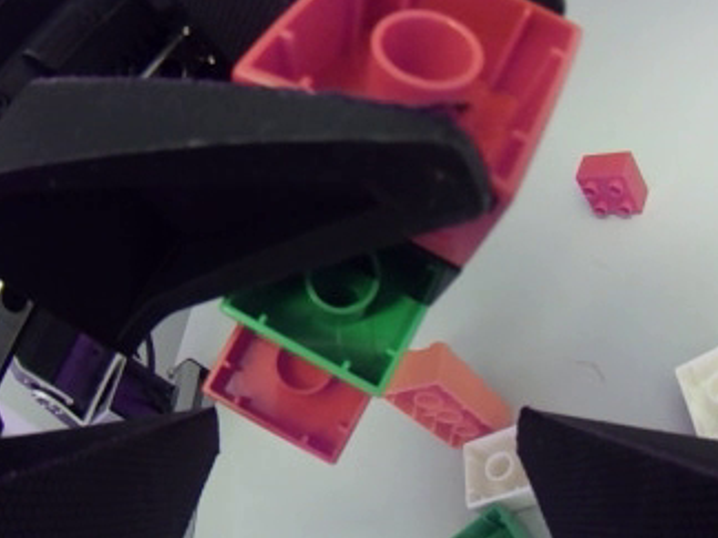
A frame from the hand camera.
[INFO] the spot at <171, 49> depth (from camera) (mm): 103
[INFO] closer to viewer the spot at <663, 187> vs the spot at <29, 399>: spot at <663, 187>
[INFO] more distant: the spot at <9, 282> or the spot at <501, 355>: spot at <501, 355>
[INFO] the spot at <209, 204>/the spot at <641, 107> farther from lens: spot at <641, 107>
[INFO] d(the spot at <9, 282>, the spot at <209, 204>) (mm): 40
